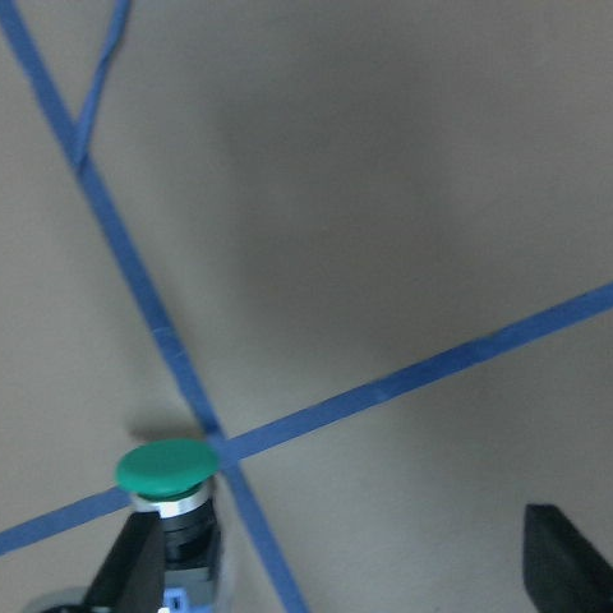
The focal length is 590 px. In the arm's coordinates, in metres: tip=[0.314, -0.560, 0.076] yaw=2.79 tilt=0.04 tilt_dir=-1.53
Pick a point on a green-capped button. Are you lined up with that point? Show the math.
Green-capped button: pixel (165, 469)
Spot straight below the gripper: (327, 431)
Gap right in the image: about -0.065 m
Gap up in the image: about -0.010 m
Image right, in the arm's axes = (cos(yaw), sin(yaw)) = (cos(2.79), sin(2.79)) = (-0.939, 0.344)
Image up, in the arm's axes = (-sin(yaw), cos(yaw)) = (-0.344, -0.939)
Move = gap right * image right + gap up * image up = -0.065 * (-0.939, 0.344) + (-0.010) * (-0.344, -0.939) = (0.064, -0.013) m
Goal = tip + move = (0.314, -0.560) + (0.064, -0.013) = (0.378, -0.573) m
Length of the move = sqrt(0.064^2 + (-0.013)^2) = 0.065 m
Lined up (within 0.02 m)? 0.065 >= 0.02, so no
